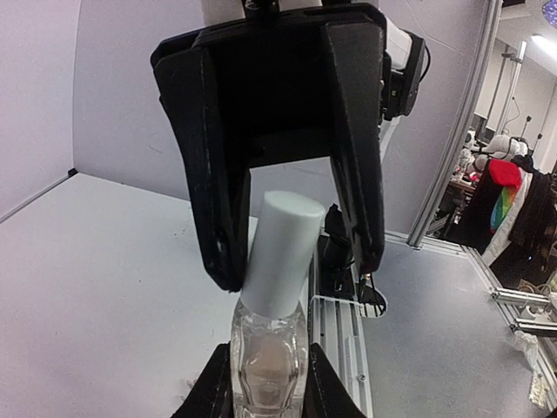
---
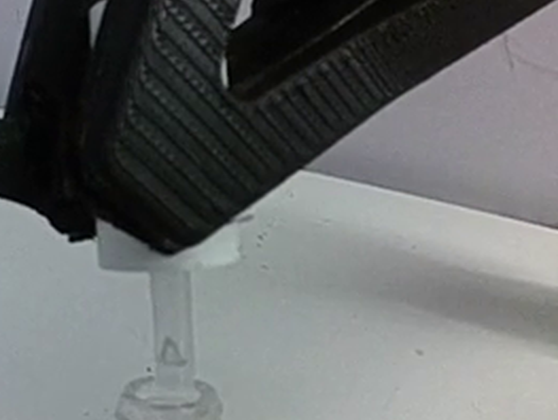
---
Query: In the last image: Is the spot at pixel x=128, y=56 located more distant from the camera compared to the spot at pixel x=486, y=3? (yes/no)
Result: No
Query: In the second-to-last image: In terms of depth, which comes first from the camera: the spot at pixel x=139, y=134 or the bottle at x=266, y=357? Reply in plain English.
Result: Checking the spot at pixel x=139, y=134 against the bottle at x=266, y=357, the one with less depth is the bottle at x=266, y=357.
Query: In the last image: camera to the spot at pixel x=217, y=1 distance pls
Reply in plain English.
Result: Relative to the camera, the spot at pixel x=217, y=1 sits at a depth of 6.7 cm.
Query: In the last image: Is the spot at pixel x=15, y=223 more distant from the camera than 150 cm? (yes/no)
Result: No
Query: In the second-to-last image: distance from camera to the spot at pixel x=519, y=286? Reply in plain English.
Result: The spot at pixel x=519, y=286 lies at roughly 113.9 cm from the camera.
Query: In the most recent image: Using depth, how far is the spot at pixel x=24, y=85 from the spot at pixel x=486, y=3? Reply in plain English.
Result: The 3D distance between the spot at pixel x=24, y=85 and the spot at pixel x=486, y=3 comes to 5.8 cm.
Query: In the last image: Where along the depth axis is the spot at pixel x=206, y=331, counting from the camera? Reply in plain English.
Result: The spot at pixel x=206, y=331 appears at a camera distance of 52.0 cm.
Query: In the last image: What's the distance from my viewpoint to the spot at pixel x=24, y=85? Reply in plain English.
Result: The distance from the camera to the spot at pixel x=24, y=85 is 7.7 cm.
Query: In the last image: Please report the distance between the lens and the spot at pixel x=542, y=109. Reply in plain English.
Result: The spot at pixel x=542, y=109 has a depth from the camera of 67.7 cm.
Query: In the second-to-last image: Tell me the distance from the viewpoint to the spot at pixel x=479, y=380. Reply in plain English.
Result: From the lens, the spot at pixel x=479, y=380 is about 37.4 cm away.
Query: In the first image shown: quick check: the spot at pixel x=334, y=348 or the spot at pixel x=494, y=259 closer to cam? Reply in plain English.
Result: Of the spot at pixel x=334, y=348 and the spot at pixel x=494, y=259, the shallower in depth is the spot at pixel x=334, y=348.
